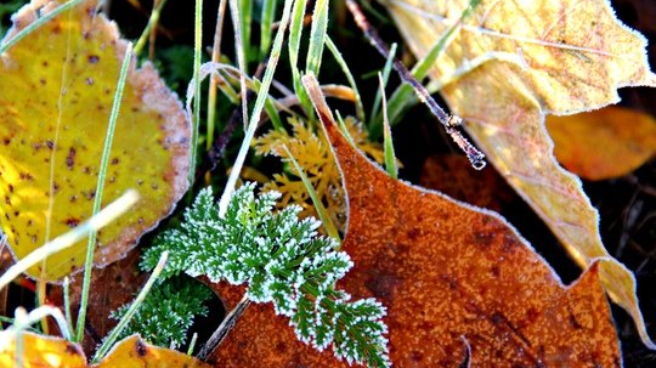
Prompt: Give the depth of the bare twig at <410, 79> relative to the camera. I need it in inches. Format: JSON
Response: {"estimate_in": 8.6}

